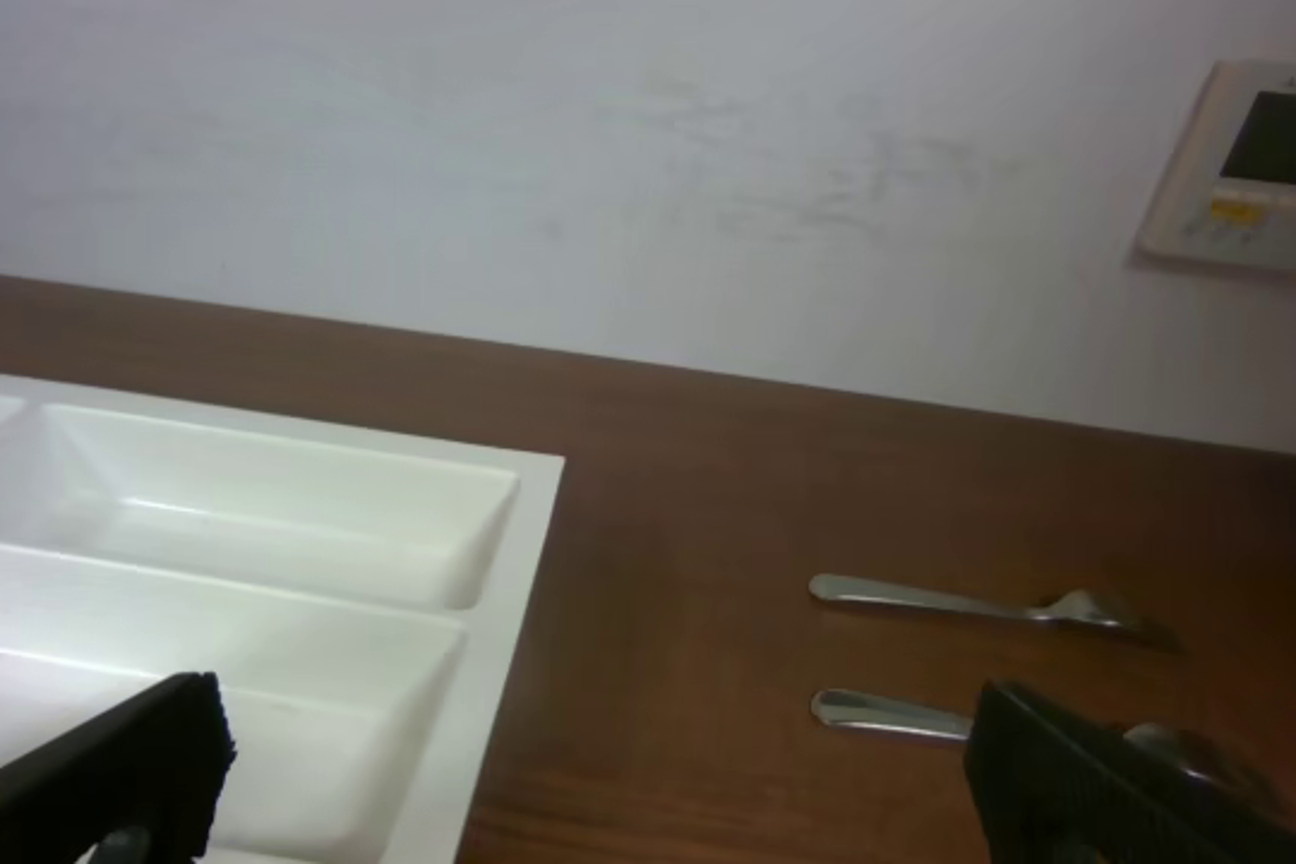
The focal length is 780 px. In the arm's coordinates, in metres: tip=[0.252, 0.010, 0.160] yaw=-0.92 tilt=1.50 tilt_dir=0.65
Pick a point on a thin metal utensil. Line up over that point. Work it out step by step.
Thin metal utensil: pixel (846, 709)
Spot straight below the gripper: below the image
Offset right in the image ≈ 0.125 m
Offset up in the image ≈ 0.167 m
Image right, in the arm's axes = (cos(yaw), sin(yaw)) = (cos(-0.92), sin(-0.92)) = (0.606, -0.796)
Image up, in the arm's axes = (-sin(yaw), cos(yaw)) = (0.796, 0.606)
Move = offset right × image right + offset up × image up = 0.125 × (0.606, -0.796) + 0.167 × (0.796, 0.606) = (0.209, 0.002) m
Target = tip + move = (0.252, 0.010) + (0.209, 0.002) = (0.461, 0.012) m
Length of the move = √(0.209² + 0.002²) = 0.209 m
Already lined up (within 0.02 m)? 0.209 ≥ 0.02, so no
